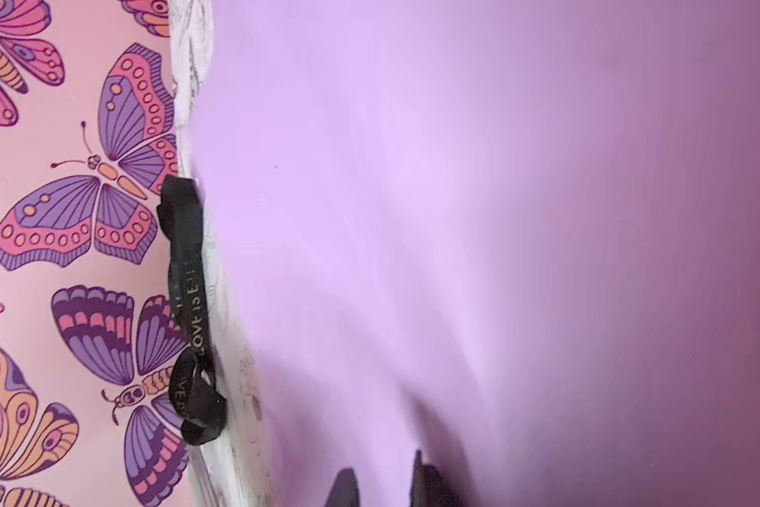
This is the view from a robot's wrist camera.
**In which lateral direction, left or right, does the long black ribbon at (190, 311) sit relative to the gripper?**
left

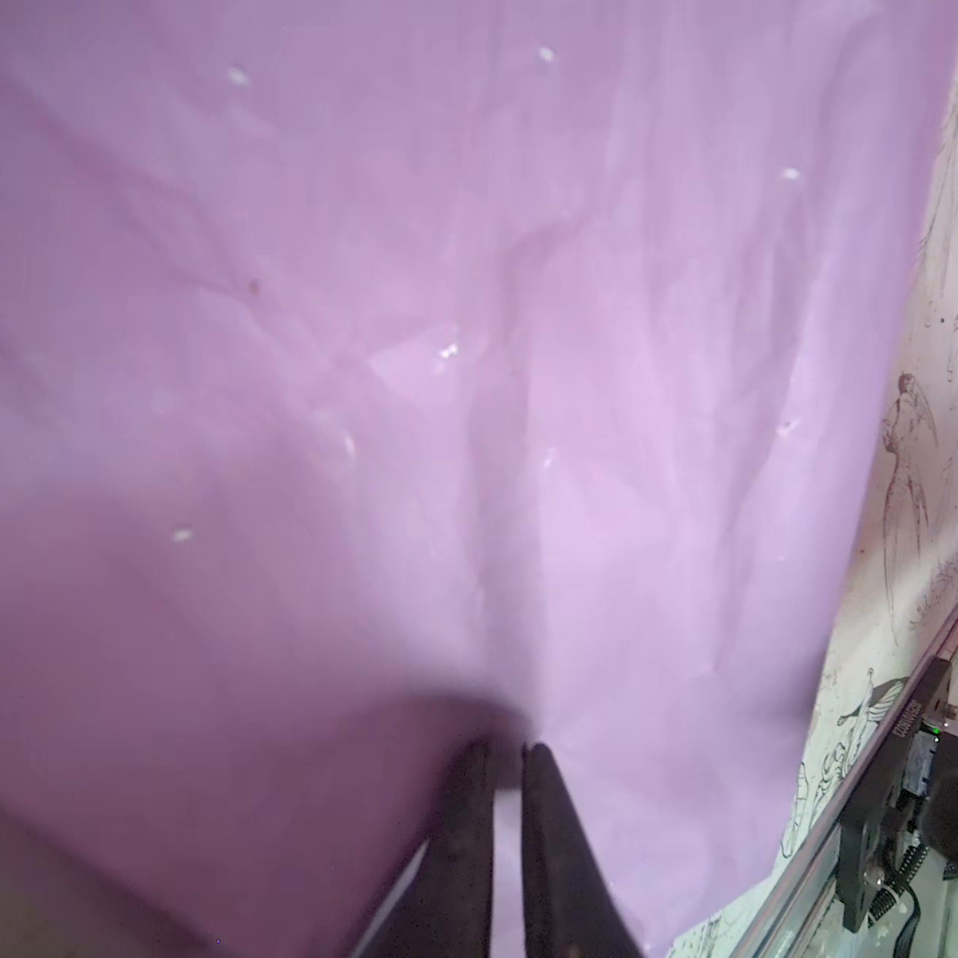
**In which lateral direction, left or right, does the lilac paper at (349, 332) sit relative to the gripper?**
left

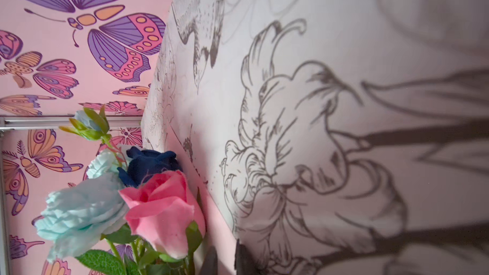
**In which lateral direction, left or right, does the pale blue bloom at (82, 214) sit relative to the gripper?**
left

